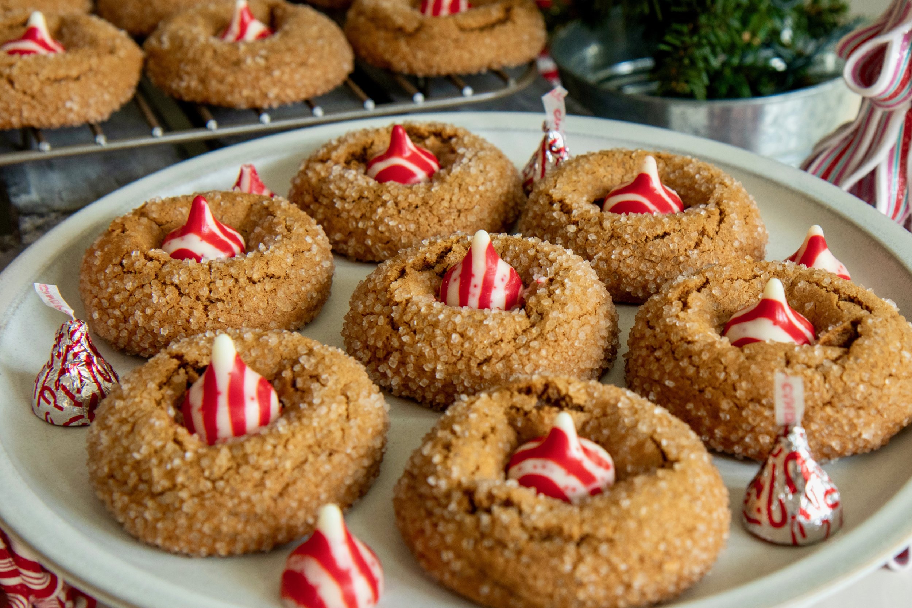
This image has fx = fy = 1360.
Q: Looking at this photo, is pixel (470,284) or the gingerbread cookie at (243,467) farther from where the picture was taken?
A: Pixel (470,284).
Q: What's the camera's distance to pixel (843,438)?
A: 27.1 cm.
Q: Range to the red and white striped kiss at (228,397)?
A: 26.2 cm.
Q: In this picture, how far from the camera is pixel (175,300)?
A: 30.5 cm.
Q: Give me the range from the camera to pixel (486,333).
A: 28.6 cm.
